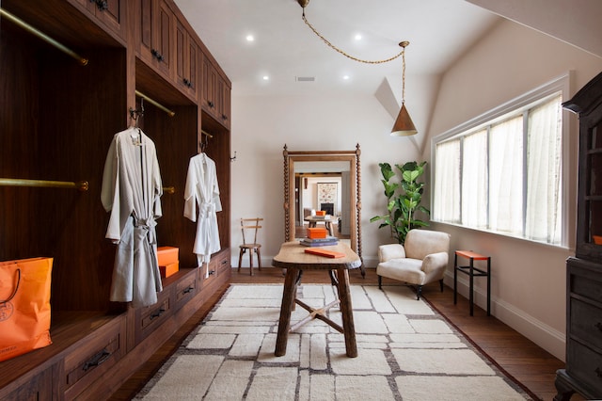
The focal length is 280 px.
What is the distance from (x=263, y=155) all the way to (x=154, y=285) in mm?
3251

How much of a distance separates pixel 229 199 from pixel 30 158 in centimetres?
250

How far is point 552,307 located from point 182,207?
3.46m

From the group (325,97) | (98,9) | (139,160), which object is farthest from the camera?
(325,97)

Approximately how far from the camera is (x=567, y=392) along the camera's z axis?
4.96 feet

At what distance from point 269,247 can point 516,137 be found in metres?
3.72

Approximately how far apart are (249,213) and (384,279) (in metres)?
2.45

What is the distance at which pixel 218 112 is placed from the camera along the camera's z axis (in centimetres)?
374

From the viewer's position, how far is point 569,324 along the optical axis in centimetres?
152

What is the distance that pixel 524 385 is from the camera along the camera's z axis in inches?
69.7

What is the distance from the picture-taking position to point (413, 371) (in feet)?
6.24

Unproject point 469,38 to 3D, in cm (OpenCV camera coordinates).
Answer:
(187, -180, 309)

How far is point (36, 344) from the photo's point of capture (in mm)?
1339

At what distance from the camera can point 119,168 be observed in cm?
175

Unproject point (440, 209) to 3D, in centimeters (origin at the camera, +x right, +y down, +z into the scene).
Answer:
(213, 14, 425)

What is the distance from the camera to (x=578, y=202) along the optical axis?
4.98 feet

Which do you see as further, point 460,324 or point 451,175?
point 451,175

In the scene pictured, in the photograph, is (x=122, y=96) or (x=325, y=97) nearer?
(x=122, y=96)

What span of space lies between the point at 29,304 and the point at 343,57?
3.67 metres

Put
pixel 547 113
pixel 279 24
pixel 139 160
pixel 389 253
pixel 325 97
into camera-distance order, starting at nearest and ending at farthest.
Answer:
pixel 139 160
pixel 547 113
pixel 279 24
pixel 389 253
pixel 325 97

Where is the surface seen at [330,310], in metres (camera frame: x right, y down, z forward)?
(0.31, 1.16, 2.96)

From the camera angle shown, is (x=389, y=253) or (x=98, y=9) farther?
(x=389, y=253)

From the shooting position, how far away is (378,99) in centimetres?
475
